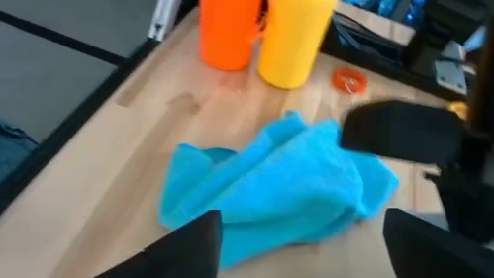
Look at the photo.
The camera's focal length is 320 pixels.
Q: The orange bottle @ (229, 12) left or right of gripper?
A: Left
Q: Straight-line distance from the fingertips of the gripper to the yellow bottle @ (299, 14): greater than 510 mm?
A: No
Q: Would the teal cloth @ (291, 188) be close enough for the gripper if its fingertips can move just 91 mm?
A: No
Q: Toward the orange bottle @ (229, 12), does the teal cloth @ (291, 188) need to move up or down in the image?
A: Up
